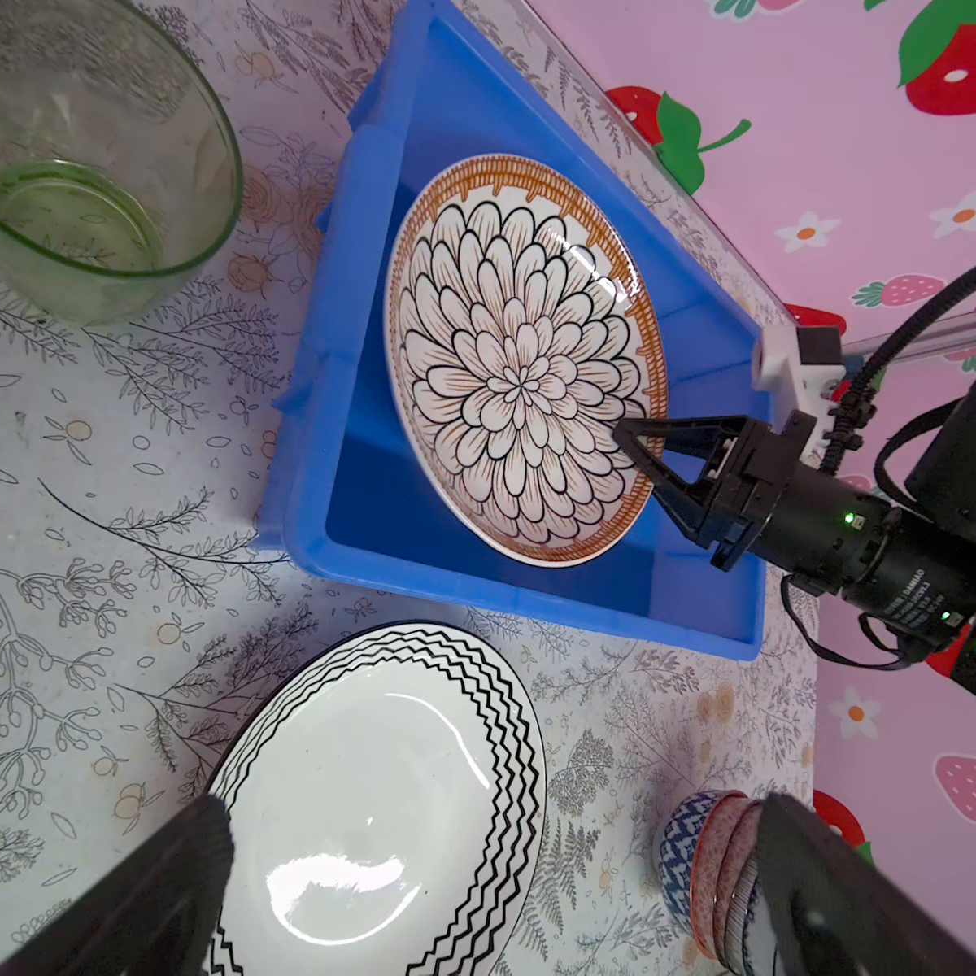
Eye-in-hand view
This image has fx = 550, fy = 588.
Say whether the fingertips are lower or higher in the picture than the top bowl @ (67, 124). lower
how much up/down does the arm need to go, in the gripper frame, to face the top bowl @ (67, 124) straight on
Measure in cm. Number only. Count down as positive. -11.8
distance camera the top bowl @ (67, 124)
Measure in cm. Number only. 20.7
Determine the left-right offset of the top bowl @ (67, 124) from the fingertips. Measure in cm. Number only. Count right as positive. -16.0
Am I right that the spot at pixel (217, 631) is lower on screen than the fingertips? no
